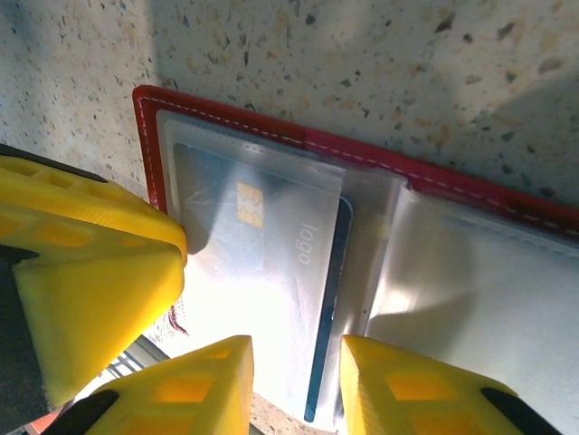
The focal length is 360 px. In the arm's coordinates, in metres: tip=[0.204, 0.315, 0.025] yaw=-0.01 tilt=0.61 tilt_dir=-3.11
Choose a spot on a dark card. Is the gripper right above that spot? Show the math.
Dark card: at (330, 299)
Going straight down, the gripper lands at: (313, 332)
Error right in the image ≈ 0.005 m
Error up in the image ≈ 0.014 m
Image right, in the arm's axes = (cos(yaw), sin(yaw)) = (cos(-0.01), sin(-0.01)) = (1.000, -0.010)
Image up, in the arm's axes = (-sin(yaw), cos(yaw)) = (0.010, 1.000)
Move = error right × image right + error up × image up = 0.005 × (1.000, -0.010) + 0.014 × (0.010, 1.000) = (0.005, 0.014) m
New position = tip + move = (0.204, 0.315) + (0.005, 0.014) = (0.209, 0.329) m
Distance to move = √(0.005² + 0.014²) = 0.015 m
Lined up (within 0.02 m)? 0.015 < 0.02, so yes
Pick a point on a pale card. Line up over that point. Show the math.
Pale card: at (258, 240)
Going straight down, the gripper lands at: (313, 332)
Error right in the image ≈ -0.017 m
Error up in the image ≈ 0.025 m
Image right, in the arm's axes = (cos(yaw), sin(yaw)) = (cos(-0.01), sin(-0.01)) = (1.000, -0.010)
Image up, in the arm's axes = (-sin(yaw), cos(yaw)) = (0.010, 1.000)
Move = error right × image right + error up × image up = -0.017 × (1.000, -0.010) + 0.025 × (0.010, 1.000) = (-0.017, 0.025) m
New position = tip + move = (0.204, 0.315) + (-0.017, 0.025) = (0.187, 0.340) m
Distance to move = √((-0.017)² + 0.025²) = 0.030 m
Already lined up (within 0.02 m)? 0.030 ≥ 0.02, so no
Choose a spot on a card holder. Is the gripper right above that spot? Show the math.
Card holder: at (271, 134)
Going straight down, the gripper lands at: (313, 332)
Error right in the image ≈ -0.015 m
Error up in the image ≈ 0.053 m
Image right, in the arm's axes = (cos(yaw), sin(yaw)) = (cos(-0.01), sin(-0.01)) = (1.000, -0.010)
Image up, in the arm's axes = (-sin(yaw), cos(yaw)) = (0.010, 1.000)
Move = error right × image right + error up × image up = -0.015 × (1.000, -0.010) + 0.053 × (0.010, 1.000) = (-0.014, 0.053) m
New position = tip + move = (0.204, 0.315) + (-0.014, 0.053) = (0.190, 0.368) m
Distance to move = √((-0.014)² + 0.053²) = 0.055 m
Lined up (within 0.02 m)? 0.055 ≥ 0.02, so no
